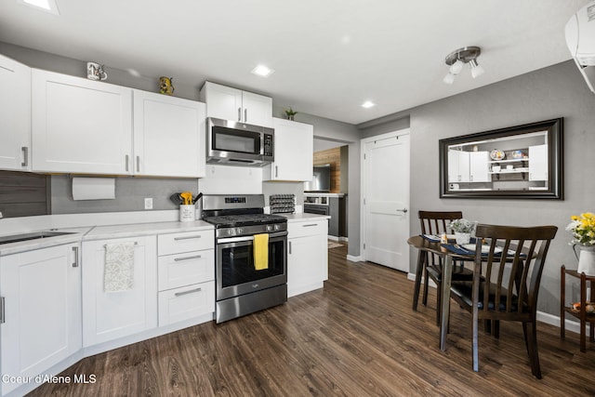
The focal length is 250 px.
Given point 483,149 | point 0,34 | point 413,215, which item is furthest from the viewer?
point 413,215

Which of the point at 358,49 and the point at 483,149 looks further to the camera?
the point at 483,149

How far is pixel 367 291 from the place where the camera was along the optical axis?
3.19 metres

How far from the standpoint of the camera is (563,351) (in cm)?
197

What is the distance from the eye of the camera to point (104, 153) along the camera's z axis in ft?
7.18

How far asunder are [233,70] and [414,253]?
328 centimetres

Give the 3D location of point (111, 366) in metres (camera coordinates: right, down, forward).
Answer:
(-1.34, 1.21, 1.82)

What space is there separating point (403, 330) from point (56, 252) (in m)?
2.77

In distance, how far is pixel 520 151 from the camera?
8.53 ft

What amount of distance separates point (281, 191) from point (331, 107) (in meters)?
1.39

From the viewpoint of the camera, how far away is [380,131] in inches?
167

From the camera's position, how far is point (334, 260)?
4648mm

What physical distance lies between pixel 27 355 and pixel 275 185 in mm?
2654

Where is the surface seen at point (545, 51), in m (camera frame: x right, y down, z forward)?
(2.11, -1.25, 2.15)

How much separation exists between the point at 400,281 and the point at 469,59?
2750 mm

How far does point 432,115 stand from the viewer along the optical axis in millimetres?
3348

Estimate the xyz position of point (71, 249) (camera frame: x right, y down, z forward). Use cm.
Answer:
(-161, 36, 179)

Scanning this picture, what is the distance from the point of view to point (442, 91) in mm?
3014

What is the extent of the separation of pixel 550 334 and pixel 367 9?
3086 millimetres

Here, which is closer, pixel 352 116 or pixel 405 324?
pixel 405 324

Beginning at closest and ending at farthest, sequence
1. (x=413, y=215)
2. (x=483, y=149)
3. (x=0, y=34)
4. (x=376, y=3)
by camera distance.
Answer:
1. (x=376, y=3)
2. (x=0, y=34)
3. (x=483, y=149)
4. (x=413, y=215)

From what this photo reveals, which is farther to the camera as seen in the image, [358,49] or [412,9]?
[358,49]

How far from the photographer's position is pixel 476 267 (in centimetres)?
172
